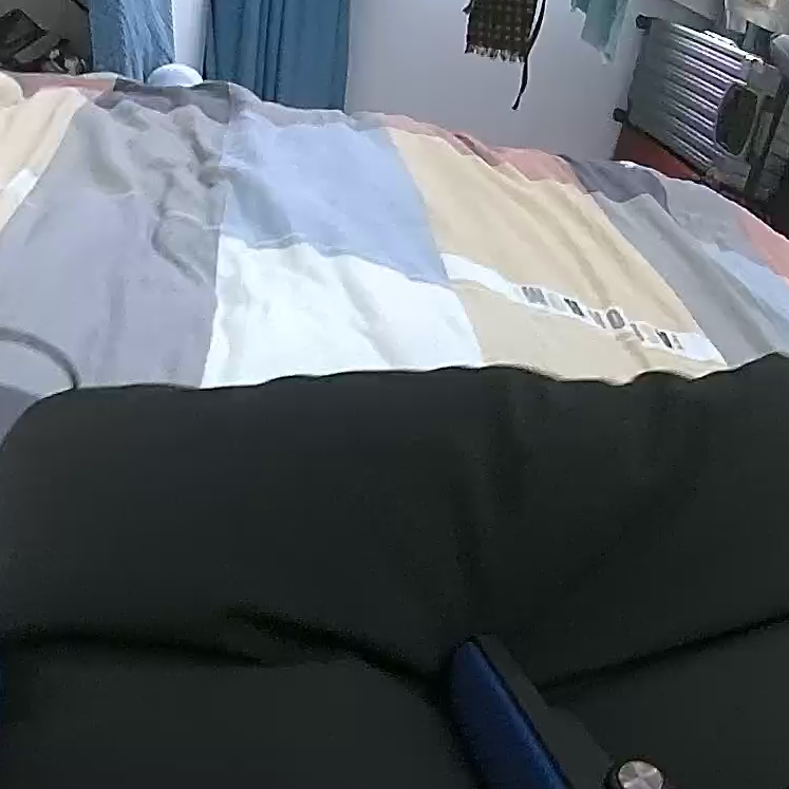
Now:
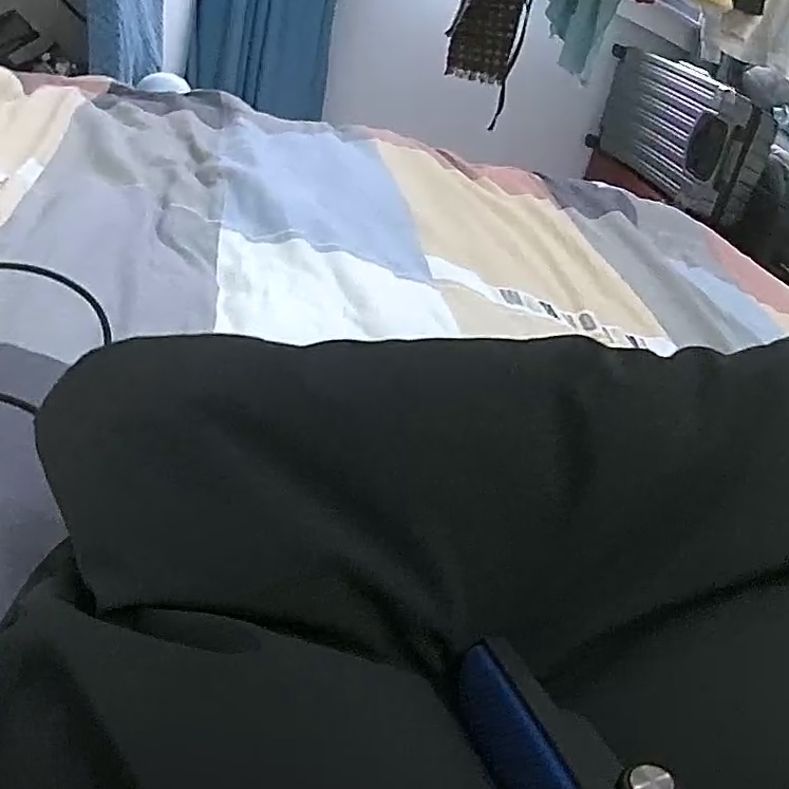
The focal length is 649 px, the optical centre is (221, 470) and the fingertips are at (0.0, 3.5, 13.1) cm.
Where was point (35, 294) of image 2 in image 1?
[18, 322]
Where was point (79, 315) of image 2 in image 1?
[64, 343]
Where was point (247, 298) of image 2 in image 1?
[246, 312]
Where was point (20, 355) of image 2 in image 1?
out of view
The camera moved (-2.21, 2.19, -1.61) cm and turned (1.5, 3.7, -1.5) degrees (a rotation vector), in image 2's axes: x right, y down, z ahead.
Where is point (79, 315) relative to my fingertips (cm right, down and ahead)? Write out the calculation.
Same point in image 1: (64, 343)
Lens distortion: small
Without the rotation = (64, 343) rotated by (-1.5, -3.7, 1.5) degrees = (23, 354)
Parallax in x = 23 - 79 = -56 px
Pixels from centre = 23 - 221 = -198 px
Depth = (focal length * move right - pixels from centre * move ahead) / parallax = (649 * (-2.21) - (-198) * (-1.61)) / (-56) = (-1434.29 - 318.78) / (-56) = -1753.07 / (-56) = 31.3 cm
Right of the camera ≈ -7.0 cm
Down from the camera ≈ -7.7 cm
Offset = (right, down, depth) - fingertips = (-7.0, -7.7, 31.3) - (0.0, 3.5, 13.1) = (-7.0, -11.2, 18.2) cm
Between the fingers? no
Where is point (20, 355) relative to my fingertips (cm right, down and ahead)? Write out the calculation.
Same point in image 1: out of view, so can't triangulate
Depth by eye ≈ 29.3 cm
Right of the camera ≈ -9.5 cm
Down from the camera ≈ -5.4 cm
Offset = (right, down, depth) - fingertips = (-9.5, -5.4, 29.3) - (0.0, 3.5, 13.1) = (-9.5, -8.9, 16.2) cm
Between the fingers? no
